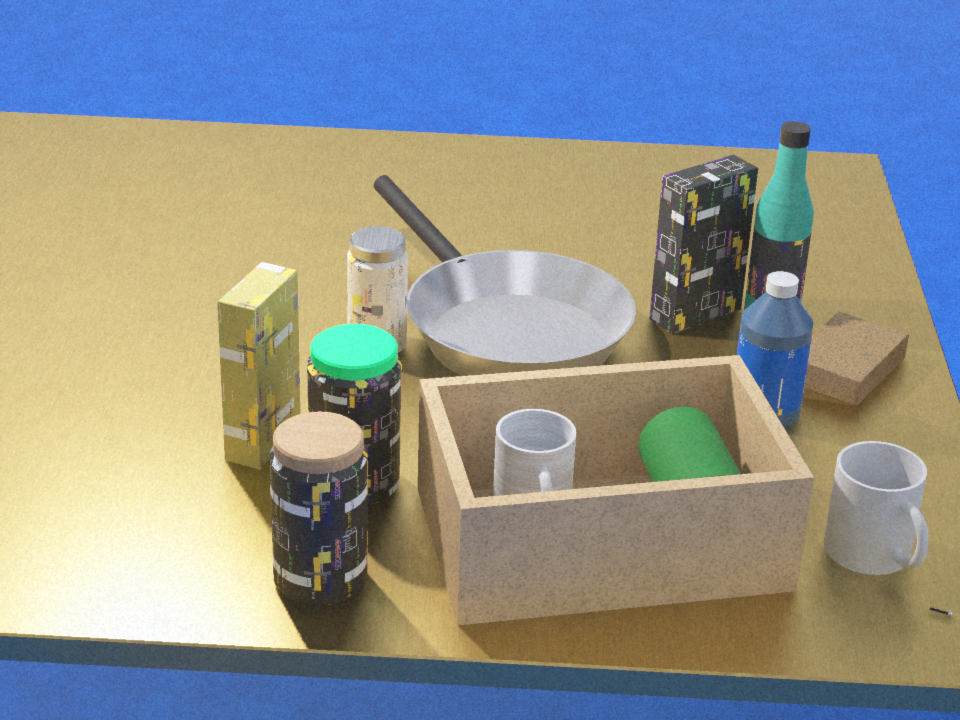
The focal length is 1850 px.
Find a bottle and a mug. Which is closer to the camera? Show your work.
Bottle: pixel (783, 216), depth ≈ 190.8 cm
Mug: pixel (877, 515), depth ≈ 159.5 cm
Depths: 159.5 < 190.8
Closer to the camera: mug
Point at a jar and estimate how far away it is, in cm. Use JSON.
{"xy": [361, 394], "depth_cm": 162.0}
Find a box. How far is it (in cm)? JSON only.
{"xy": [852, 357], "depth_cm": 189.0}
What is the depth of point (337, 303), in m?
2.011
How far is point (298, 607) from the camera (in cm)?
156.2
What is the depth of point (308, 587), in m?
1.548
